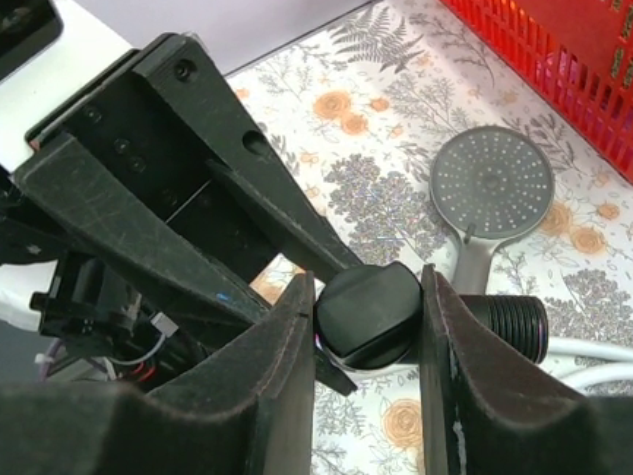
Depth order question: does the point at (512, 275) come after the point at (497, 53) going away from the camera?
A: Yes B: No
B: No
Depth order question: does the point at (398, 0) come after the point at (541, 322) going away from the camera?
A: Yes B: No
A: Yes
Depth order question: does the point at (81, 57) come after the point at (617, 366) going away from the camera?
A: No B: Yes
A: No
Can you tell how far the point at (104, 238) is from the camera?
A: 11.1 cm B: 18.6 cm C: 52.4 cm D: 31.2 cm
B: 18.6 cm
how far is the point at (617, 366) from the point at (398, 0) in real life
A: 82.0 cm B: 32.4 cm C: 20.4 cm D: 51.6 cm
D: 51.6 cm
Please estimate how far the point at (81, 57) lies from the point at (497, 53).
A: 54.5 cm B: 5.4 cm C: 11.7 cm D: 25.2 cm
A: 54.5 cm
